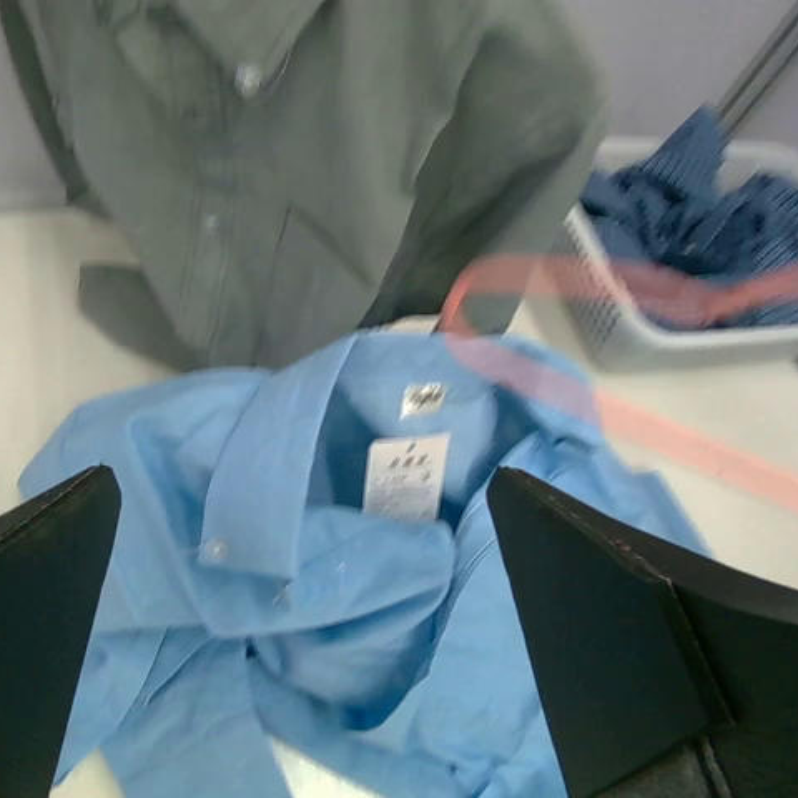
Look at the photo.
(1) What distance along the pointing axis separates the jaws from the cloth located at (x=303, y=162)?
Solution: 9.2 inches
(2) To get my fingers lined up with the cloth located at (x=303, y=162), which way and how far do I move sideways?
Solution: left: 0.2 inches
